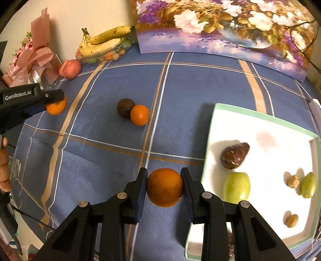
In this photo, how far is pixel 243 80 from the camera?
0.24 m

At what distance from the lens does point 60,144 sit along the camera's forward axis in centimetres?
24.0

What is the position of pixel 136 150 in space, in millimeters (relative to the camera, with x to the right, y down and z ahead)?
(-40, 33, 206)

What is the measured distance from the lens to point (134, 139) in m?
0.22

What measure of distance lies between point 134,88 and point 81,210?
0.839 feet

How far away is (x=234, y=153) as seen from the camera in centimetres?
15.0

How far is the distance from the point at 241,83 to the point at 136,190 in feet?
0.95

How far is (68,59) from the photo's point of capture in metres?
0.46

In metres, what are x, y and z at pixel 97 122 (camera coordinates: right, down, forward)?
(-0.130, -0.017, 0.246)

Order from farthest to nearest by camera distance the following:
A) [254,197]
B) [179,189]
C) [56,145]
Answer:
[56,145] → [254,197] → [179,189]

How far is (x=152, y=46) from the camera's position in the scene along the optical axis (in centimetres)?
32.4

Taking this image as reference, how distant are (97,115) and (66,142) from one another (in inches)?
3.95

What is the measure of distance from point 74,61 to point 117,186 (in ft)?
1.46

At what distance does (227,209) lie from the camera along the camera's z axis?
2.38 inches

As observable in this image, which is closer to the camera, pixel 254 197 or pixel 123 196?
pixel 123 196

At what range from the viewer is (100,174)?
0.642 feet

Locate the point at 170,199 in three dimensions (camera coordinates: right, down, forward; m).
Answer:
(0.007, 0.053, 0.090)

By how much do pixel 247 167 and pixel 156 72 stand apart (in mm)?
269

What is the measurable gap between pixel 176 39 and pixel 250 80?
0.727 ft

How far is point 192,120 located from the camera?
21.4cm

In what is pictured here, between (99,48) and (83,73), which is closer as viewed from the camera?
(99,48)

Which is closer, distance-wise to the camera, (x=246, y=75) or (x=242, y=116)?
(x=242, y=116)

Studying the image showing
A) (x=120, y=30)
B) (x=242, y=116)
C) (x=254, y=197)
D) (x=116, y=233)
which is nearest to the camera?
(x=116, y=233)
